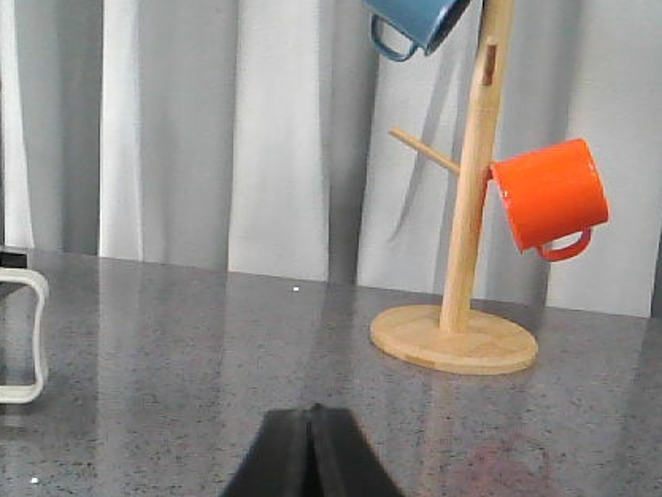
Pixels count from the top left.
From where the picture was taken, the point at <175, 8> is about 755 mm away.
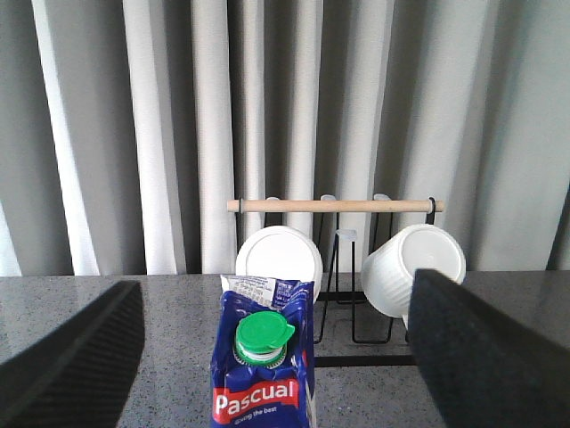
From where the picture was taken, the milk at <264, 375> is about 247 mm away.
